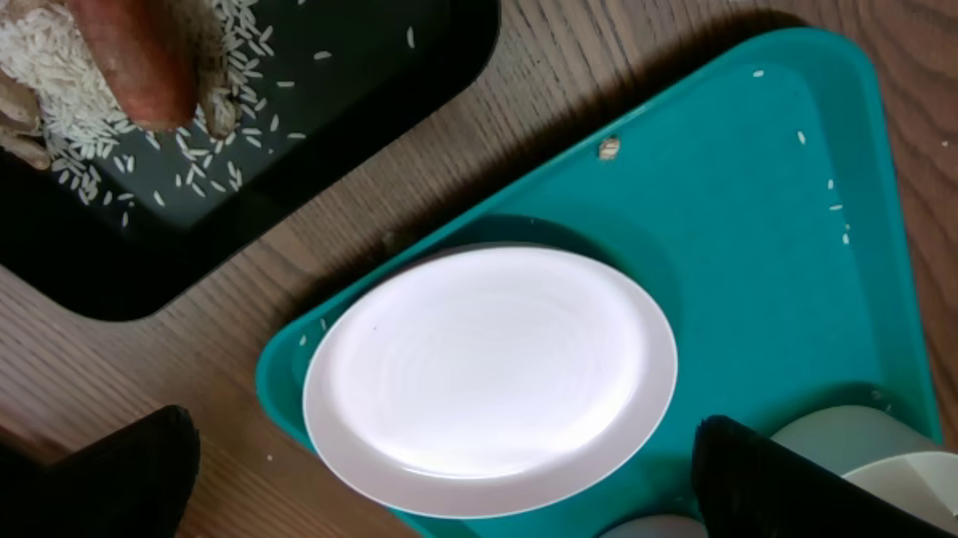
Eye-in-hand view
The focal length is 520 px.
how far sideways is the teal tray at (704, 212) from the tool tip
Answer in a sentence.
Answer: In the left-right direction, the teal tray at (704, 212) is displaced from the claw by 12.0 centimeters to the right.
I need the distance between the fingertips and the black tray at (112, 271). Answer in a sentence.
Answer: The Euclidean distance from the gripper fingertips to the black tray at (112, 271) is 17.6 centimeters.
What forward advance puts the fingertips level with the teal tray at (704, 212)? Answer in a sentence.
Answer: The approach depth from the fingertips to the teal tray at (704, 212) is about 15.4 centimeters.
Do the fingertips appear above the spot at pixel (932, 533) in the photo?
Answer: Yes.
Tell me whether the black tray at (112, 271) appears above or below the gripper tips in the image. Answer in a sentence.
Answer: The black tray at (112, 271) appears above the gripper tips in the image.
